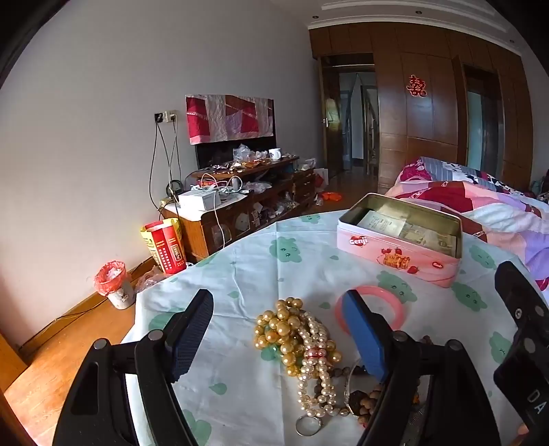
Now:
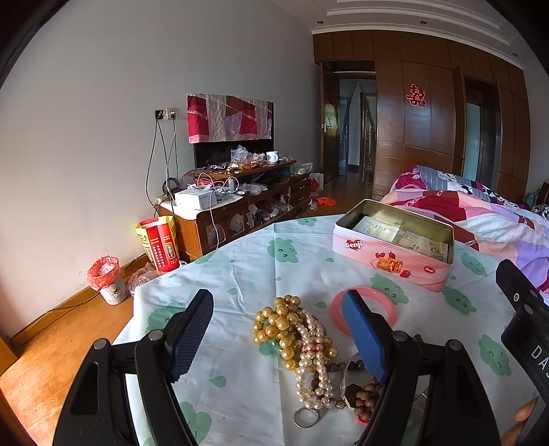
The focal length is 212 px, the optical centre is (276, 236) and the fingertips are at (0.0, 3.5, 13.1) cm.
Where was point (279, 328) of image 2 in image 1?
[280, 333]
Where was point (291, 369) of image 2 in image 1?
[293, 375]
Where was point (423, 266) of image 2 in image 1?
[431, 261]
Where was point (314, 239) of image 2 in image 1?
[318, 237]
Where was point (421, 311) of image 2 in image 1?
[430, 309]
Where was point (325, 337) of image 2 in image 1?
[328, 341]
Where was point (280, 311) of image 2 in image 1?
[281, 315]
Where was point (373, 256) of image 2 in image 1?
[379, 252]
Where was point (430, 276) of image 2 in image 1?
[439, 271]
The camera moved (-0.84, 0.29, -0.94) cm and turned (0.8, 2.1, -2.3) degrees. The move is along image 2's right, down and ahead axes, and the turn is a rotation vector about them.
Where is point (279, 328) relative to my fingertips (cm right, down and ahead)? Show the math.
In image 1: (280, 333)
Lens distortion: small
Without the rotation = (280, 333) rotated by (-0.8, -2.1, 2.3) degrees = (268, 337)
Disparity in x = 268 − 279 = -11 px
Pixels from centre = 268 − 276 = -8 px
Depth = (focal length × move right − pixels from centre × move ahead) ÷ disparity = (212 × (-0.84) − (-8) × (-0.94)) ÷ (-11) = (-178.08 − 7.52) ÷ (-11) = -185.6 ÷ (-11) = 16.9 cm
Right of the camera ≈ 0.2 cm
Down from the camera ≈ 7.8 cm
From the fingertips = (right, down, depth) − fingertips = (0.2, 7.8, 16.9) − (0.0, 3.5, 13.1) = (0.2, 4.3, 3.8) cm
Between the fingers? no
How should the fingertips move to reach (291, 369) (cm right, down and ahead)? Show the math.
In image 1: (293, 375)
Lens distortion: significant, but it mostly cancels in the depth
Without the rotation = (293, 375) rotated by (-0.8, -2.1, 2.3) degrees = (280, 379)
Disparity in x = 280 − 291 = -11 px
Pixels from centre = 280 − 276 = 4 px
Depth = (focal length × move right − pixels from centre × move ahead) ÷ disparity = (212 × (-0.84) − 4 × (-0.94)) ÷ (-11) = (-178.08 − (-3.76)) ÷ (-11) = -174.32 ÷ (-11) = 15.8 cm
Right of the camera ≈ 1.2 cm
Down from the camera ≈ 11.6 cm
From the fingertips = (right, down, depth) − fingertips = (1.2, 11.6, 15.8) − (0.0, 3.5, 13.1) = (1.2, 8.1, 2.7) cm
Between the fingers? no
